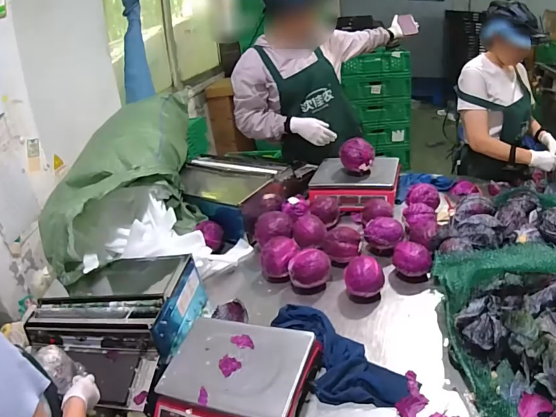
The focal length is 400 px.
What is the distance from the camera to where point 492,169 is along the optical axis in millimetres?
1342

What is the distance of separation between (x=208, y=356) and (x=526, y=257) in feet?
2.294

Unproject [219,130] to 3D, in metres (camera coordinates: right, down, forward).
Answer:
(-0.536, -0.690, 3.462)

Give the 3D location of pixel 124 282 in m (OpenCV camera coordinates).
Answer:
(-0.463, 0.195, 1.107)

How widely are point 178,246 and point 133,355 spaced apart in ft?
1.215

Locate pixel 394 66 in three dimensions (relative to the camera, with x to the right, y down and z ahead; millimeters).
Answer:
(866, -1170, 2978)

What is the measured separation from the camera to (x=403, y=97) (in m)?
3.010

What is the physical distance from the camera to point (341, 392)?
0.731 metres

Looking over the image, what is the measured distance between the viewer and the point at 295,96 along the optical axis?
1483 mm

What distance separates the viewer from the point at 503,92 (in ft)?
4.170

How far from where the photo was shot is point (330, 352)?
809 millimetres

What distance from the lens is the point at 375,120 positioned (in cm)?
305.7

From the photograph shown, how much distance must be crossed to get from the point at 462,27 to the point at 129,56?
169.14 inches

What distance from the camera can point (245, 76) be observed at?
1.446m

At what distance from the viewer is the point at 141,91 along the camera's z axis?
241.6cm
